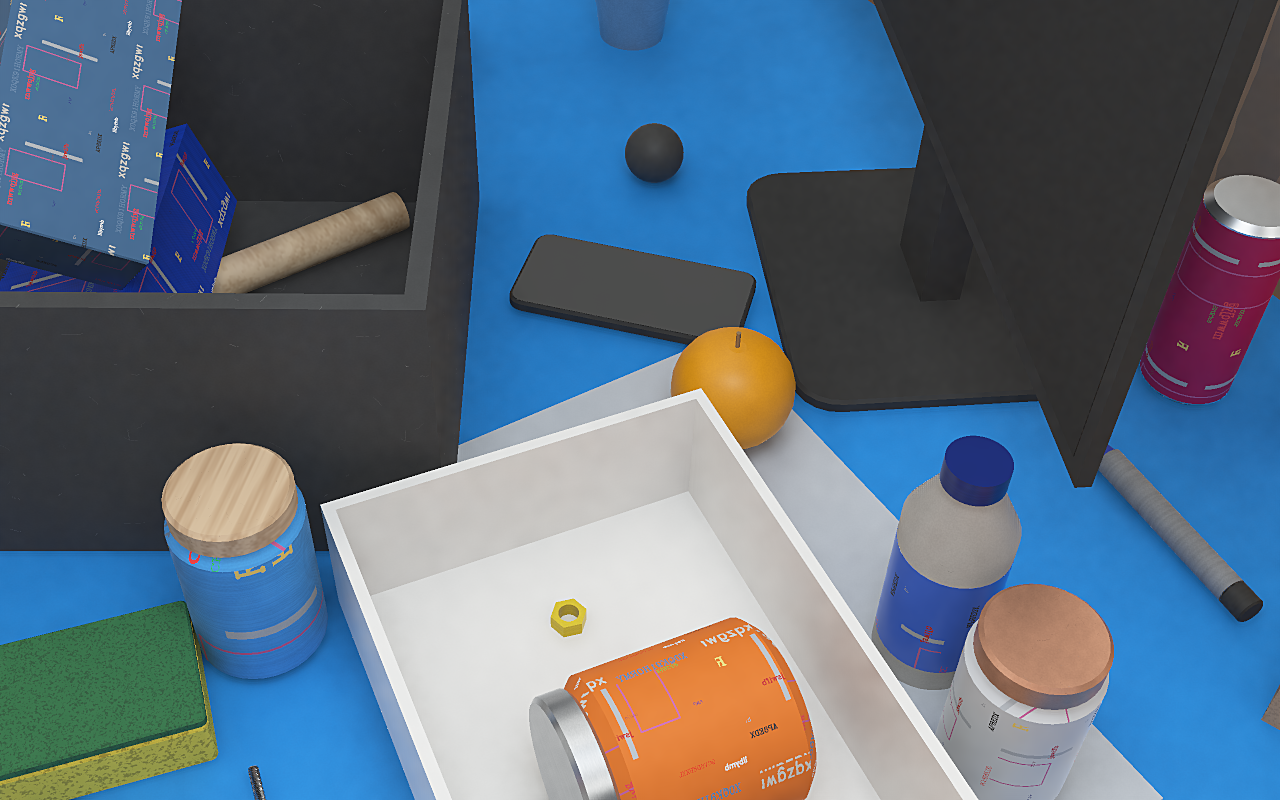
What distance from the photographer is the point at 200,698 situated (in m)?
0.661

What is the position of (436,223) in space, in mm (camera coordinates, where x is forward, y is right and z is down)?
(691, -96, -83)

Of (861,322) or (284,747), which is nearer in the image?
(284,747)

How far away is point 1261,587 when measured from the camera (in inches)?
30.29

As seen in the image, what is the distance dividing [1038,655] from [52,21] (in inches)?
22.48

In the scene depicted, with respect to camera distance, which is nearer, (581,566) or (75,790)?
(75,790)

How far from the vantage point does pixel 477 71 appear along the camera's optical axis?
1085 millimetres

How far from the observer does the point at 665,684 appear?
0.609 metres

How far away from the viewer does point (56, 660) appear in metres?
0.673

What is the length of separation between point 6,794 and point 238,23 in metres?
0.457

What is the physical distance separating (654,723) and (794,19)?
0.710 metres

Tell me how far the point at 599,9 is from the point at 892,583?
1.900 ft

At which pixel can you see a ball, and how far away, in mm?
(654, 153), 967 mm

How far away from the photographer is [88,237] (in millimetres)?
724

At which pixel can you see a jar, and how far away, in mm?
(1026, 692), 600 mm

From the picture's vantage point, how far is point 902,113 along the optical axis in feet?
3.490

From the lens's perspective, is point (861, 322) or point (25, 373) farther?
point (861, 322)

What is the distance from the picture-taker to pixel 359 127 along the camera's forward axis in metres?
0.922

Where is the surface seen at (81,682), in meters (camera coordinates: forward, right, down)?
(0.665, -0.254, 0.128)
